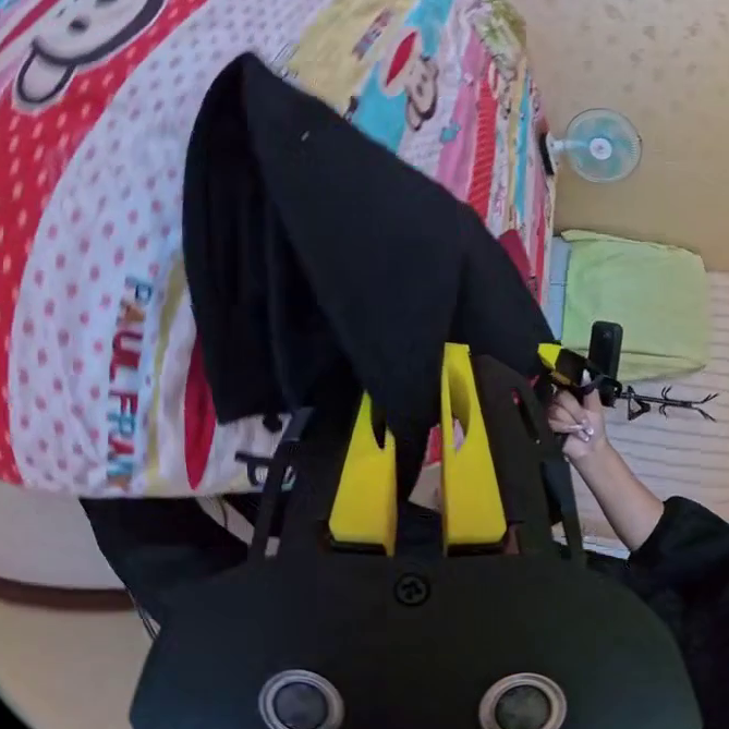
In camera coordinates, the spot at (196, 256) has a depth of 19.2 cm.
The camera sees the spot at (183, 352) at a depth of 20.8 cm.
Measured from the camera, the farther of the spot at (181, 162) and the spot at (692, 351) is the spot at (692, 351).
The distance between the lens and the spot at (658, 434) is 143.0 cm.
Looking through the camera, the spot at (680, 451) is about 130.1 cm away.
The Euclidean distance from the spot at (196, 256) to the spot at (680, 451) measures 260.1 cm.
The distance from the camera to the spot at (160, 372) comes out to 19.6 cm.
